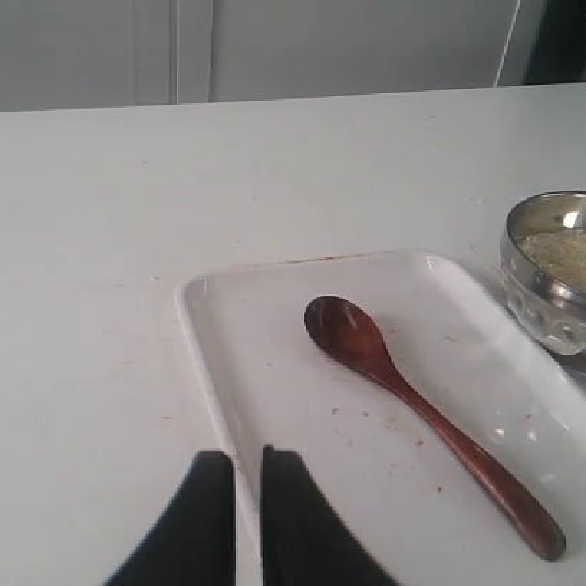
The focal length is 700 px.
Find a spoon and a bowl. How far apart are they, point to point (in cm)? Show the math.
Spoon: at (433, 421), depth ≈ 40.2 cm
Bowl: at (585, 323), depth ≈ 41.7 cm
Gap across the image ≈ 10.8 cm
Depth gap = 41.7 − 40.2 = 1.5 cm
Distance = √(gap across the image² + depth gap²) = √(10.8² + 1.5²) = 10.9 cm
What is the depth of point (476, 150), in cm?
71.8
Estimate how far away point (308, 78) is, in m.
1.00
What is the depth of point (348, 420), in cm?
40.6
